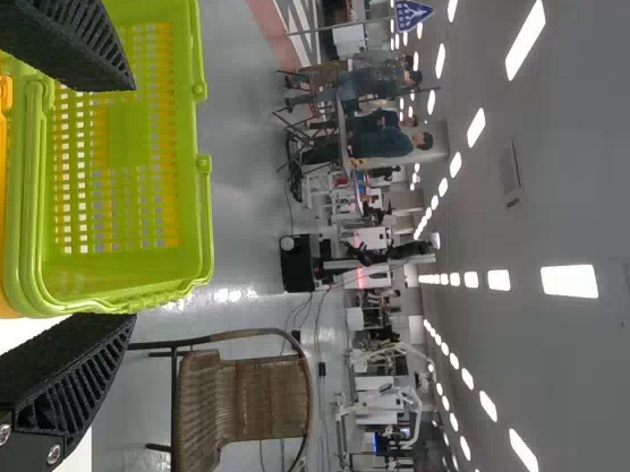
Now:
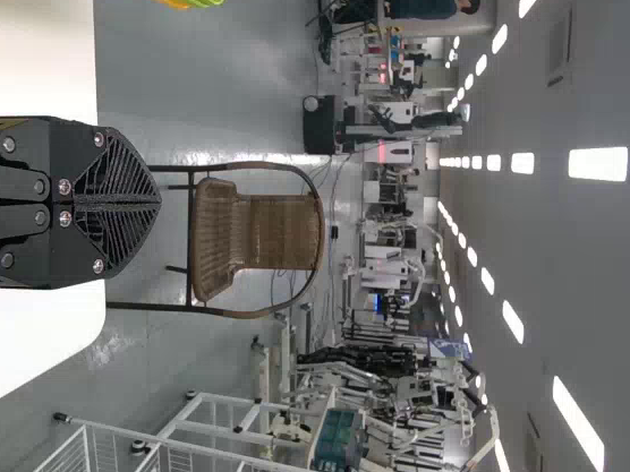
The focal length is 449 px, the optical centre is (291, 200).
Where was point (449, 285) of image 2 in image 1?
[449, 412]
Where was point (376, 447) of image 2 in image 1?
out of view
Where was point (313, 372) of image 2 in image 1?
out of view
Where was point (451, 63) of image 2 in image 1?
[415, 185]
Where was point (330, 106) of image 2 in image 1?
[306, 245]
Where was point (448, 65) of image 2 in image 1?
[412, 187]
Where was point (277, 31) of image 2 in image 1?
[250, 181]
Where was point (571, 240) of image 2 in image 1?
[562, 359]
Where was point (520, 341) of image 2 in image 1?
out of view
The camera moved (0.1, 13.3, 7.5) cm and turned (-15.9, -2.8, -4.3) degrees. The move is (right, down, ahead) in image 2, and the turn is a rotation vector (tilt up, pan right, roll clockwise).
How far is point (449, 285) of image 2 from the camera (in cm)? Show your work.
In image 1: (449, 412)
Lens distortion: small
Corrected for the turn = (449, 412) rotated by (15.9, 2.8, 4.3) degrees = (448, 287)
Parallax in y = 287 - 285 = 2 px, too small to triangulate
Depth by eye ~ 894.0 cm
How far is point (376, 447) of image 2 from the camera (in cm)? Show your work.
In image 1: out of view, so can't triangulate
Depth by eye ~ 345.8 cm
